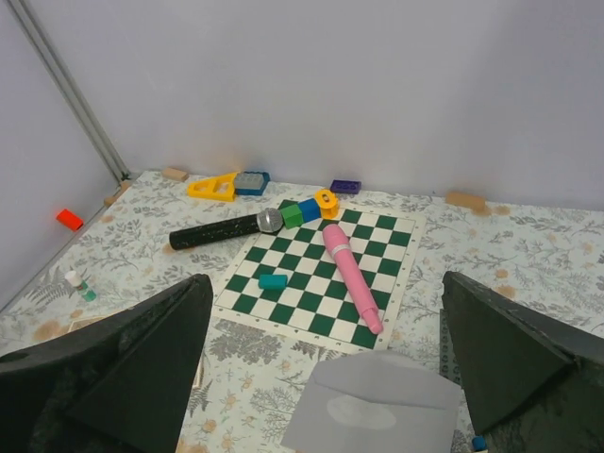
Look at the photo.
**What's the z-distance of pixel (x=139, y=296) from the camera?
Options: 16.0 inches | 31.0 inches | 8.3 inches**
31.0 inches

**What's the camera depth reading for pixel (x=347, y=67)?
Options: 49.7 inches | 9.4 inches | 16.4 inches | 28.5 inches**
28.5 inches

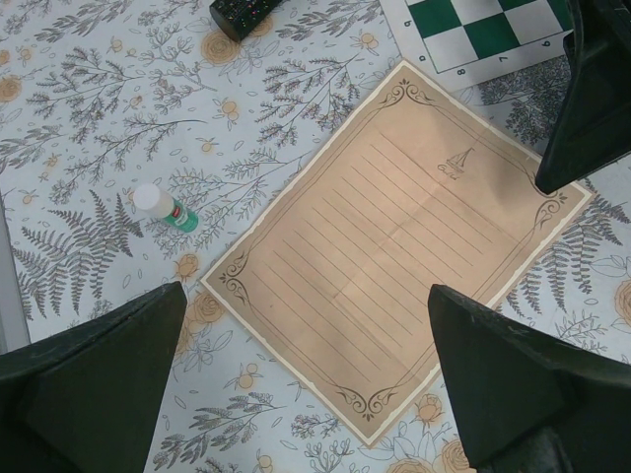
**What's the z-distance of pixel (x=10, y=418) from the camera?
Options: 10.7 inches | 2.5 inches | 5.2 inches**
2.5 inches

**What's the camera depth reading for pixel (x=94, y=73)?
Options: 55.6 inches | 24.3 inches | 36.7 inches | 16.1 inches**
16.1 inches

